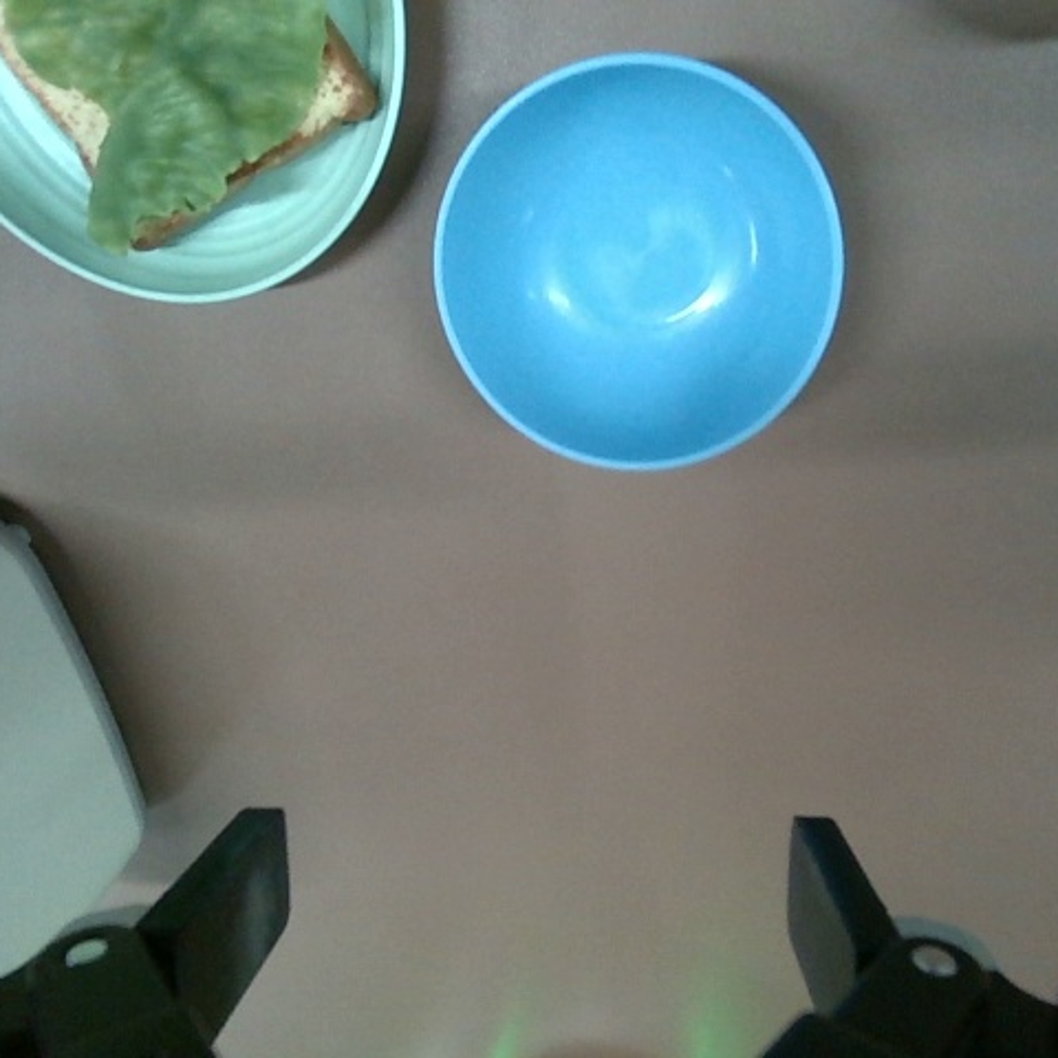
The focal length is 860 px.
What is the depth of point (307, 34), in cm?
27.6
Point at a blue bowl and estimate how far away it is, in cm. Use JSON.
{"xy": [638, 241], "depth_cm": 31.8}
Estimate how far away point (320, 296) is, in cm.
35.6
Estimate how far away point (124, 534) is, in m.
0.429
